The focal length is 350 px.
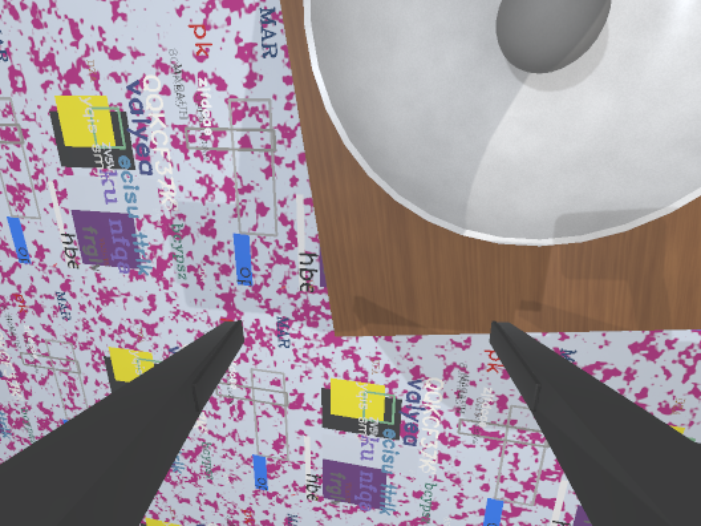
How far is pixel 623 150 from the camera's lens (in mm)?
155

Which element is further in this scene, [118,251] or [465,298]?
[118,251]

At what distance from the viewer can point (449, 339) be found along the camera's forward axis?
0.223 meters

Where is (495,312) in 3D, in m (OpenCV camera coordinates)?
(0.090, 0.031, 0.209)

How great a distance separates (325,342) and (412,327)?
0.062 m

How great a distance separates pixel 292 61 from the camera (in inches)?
7.65

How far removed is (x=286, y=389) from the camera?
0.875 feet

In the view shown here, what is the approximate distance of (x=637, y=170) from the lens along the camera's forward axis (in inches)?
5.86

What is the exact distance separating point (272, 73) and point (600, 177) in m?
0.181

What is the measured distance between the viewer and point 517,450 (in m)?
0.236

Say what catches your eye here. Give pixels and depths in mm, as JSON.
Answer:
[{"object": "ball", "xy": [554, 11], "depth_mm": 123}, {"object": "bowl", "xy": [574, 128], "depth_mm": 167}]

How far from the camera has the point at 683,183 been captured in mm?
134

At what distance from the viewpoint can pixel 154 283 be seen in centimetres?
26.5

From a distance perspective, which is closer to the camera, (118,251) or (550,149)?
(550,149)

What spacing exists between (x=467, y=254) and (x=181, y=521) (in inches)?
14.36

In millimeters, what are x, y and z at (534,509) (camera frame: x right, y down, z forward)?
(133, 178, 247)

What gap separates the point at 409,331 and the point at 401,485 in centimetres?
13.3

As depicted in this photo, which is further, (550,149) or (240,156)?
(240,156)
